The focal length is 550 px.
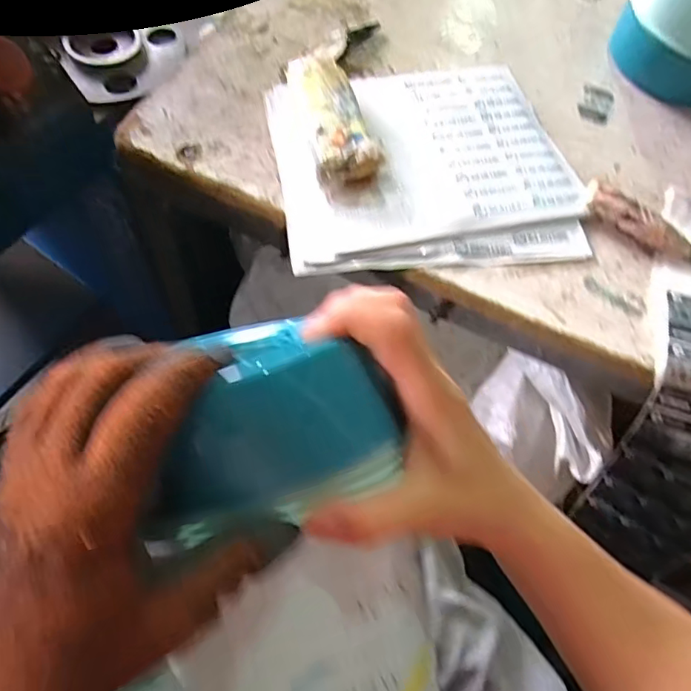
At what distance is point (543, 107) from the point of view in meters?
0.573

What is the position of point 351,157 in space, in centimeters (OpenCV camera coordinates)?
(0.4, -15.2, 44.3)

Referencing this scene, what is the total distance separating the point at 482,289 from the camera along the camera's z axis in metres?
0.438

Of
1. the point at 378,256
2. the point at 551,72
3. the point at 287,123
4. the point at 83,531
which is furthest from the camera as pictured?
the point at 551,72

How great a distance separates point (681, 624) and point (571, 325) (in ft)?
0.728

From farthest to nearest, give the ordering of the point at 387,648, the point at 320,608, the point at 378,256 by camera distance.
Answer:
the point at 378,256
the point at 387,648
the point at 320,608

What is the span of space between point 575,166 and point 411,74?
0.616 feet

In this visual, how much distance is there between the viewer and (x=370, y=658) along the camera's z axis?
9.30 inches

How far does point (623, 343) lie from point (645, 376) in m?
0.030

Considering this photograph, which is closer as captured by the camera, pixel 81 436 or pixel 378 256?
pixel 81 436

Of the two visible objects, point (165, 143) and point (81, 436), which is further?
point (165, 143)

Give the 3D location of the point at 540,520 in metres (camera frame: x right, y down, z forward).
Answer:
(0.089, 0.080, 0.250)

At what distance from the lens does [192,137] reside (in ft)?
1.588

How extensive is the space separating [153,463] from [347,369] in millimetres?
87

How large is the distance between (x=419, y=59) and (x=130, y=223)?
0.375m

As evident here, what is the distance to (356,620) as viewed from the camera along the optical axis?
0.752 ft

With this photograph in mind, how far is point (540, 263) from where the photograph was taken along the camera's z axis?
0.464m

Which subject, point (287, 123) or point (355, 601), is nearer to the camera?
point (355, 601)

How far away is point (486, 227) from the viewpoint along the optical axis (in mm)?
462

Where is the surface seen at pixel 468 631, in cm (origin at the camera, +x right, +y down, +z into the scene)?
(8.6, 20.0, 38.5)

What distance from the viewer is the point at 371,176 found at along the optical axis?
0.460 metres

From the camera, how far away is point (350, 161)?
0.444 metres

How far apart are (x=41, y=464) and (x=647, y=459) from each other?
457 mm
